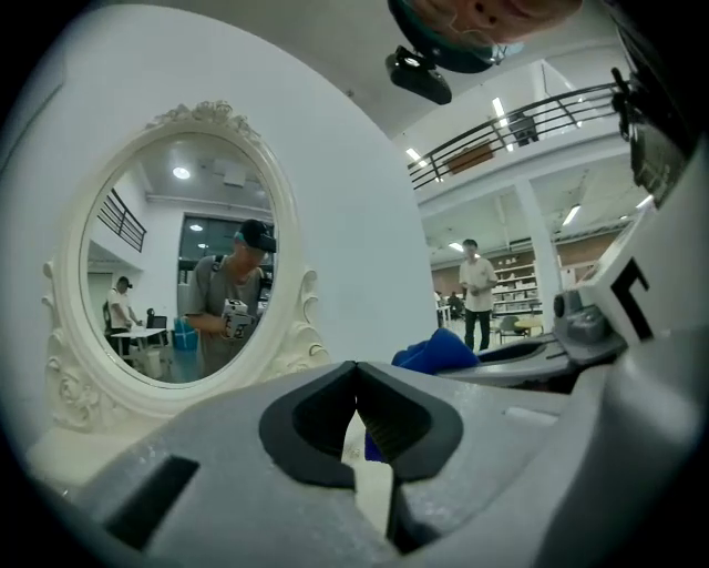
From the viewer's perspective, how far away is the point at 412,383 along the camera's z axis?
0.243ft

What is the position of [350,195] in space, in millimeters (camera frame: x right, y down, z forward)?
(-16, -298, 556)

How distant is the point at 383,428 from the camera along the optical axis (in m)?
0.07

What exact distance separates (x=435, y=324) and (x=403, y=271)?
41.9 cm

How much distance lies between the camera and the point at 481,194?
200.1 cm

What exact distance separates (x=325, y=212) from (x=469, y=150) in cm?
329.5

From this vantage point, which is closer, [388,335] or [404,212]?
[388,335]

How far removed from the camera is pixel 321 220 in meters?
0.46

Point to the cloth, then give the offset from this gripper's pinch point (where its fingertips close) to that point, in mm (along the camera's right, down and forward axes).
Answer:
[438, 353], offset (63, 10, 17)

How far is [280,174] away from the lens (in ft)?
1.20

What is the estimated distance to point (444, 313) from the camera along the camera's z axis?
512.5 cm

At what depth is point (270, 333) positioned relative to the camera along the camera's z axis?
0.31 m

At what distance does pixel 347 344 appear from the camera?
1.563 ft

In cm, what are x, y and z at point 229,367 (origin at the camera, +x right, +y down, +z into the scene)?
(-23.5, 16.6, 24.8)

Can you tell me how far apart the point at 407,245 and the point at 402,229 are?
0.09 m

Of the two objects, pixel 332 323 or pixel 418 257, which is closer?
pixel 332 323

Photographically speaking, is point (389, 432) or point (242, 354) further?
point (242, 354)

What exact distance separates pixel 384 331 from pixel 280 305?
0.39 metres
